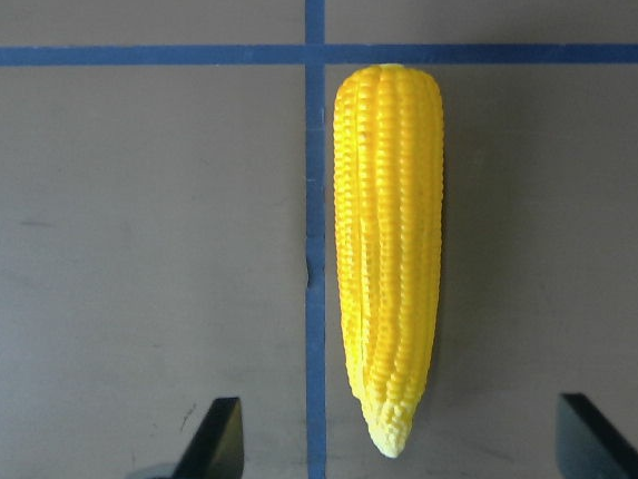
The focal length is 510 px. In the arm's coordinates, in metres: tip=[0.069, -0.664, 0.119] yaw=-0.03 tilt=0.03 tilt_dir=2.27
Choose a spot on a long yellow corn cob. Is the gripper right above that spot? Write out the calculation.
Long yellow corn cob: pixel (388, 104)
Spot straight below the gripper: (386, 336)
Error right in the picture ~ 0.001 m
Error up in the picture ~ 0.103 m
Picture right, in the arm's axes = (cos(yaw), sin(yaw)) = (cos(-0.03), sin(-0.03)) = (1.000, -0.030)
Picture up, in the arm's axes = (-sin(yaw), cos(yaw)) = (0.030, 1.000)
Move = error right * picture right + error up * picture up = 0.001 * (1.000, -0.030) + 0.103 * (0.030, 1.000) = (0.004, 0.103) m
Target = tip + move = (0.069, -0.664) + (0.004, 0.103) = (0.073, -0.561) m
Distance to move = sqrt(0.004**2 + 0.103**2) = 0.103 m
Lined up (within 0.02 m)? 0.103 >= 0.02, so no
